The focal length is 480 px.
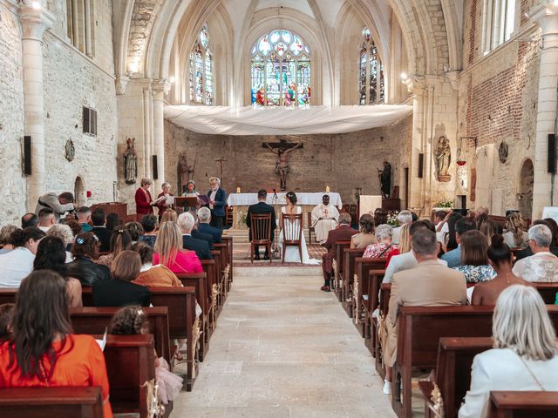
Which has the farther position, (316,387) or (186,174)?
(186,174)

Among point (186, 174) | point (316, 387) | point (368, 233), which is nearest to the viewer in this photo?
point (316, 387)

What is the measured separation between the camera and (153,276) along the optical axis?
4102mm

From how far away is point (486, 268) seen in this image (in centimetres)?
384

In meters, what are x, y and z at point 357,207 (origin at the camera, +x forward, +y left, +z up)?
(16.69, -2.69, 0.05)

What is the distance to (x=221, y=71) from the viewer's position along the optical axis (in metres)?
22.2

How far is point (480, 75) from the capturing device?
12.7 m

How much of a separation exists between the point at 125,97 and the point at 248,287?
864 centimetres

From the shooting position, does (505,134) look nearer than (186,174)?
Yes

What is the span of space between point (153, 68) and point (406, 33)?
773 centimetres

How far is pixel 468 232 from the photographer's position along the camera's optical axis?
3.80 meters

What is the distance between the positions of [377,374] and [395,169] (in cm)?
1475

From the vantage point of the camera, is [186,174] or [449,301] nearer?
[449,301]

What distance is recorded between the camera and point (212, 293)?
565 centimetres

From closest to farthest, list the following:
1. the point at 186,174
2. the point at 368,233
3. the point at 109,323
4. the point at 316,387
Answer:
the point at 109,323 → the point at 316,387 → the point at 368,233 → the point at 186,174

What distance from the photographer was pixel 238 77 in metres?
22.4

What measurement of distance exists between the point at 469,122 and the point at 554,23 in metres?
5.02

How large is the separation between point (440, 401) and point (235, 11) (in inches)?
832

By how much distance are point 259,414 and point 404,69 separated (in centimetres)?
1650

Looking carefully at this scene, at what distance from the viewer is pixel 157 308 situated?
127 inches

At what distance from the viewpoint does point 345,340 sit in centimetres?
536

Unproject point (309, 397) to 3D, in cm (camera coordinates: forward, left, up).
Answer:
(386, -25, -150)

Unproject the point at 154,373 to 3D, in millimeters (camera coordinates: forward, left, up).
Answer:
(2711, 695, -920)
